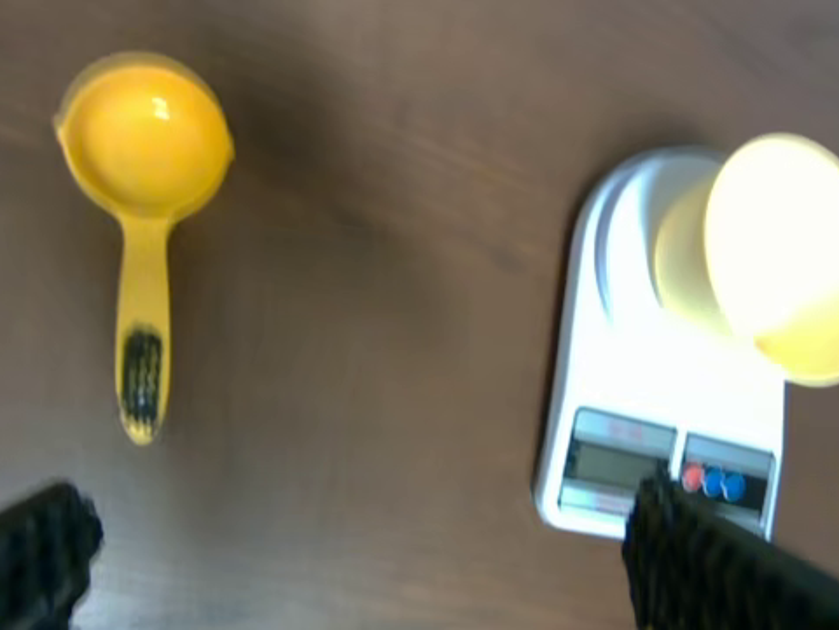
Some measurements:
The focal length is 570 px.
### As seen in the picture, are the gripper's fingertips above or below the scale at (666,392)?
below

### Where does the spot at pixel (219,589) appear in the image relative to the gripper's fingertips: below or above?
below

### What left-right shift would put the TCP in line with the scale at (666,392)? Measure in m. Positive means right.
0.162

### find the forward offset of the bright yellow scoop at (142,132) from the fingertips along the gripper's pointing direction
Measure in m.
0.183

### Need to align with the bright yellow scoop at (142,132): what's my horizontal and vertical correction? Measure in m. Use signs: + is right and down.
-0.097, -0.036

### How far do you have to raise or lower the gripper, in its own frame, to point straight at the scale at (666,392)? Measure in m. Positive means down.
0.099

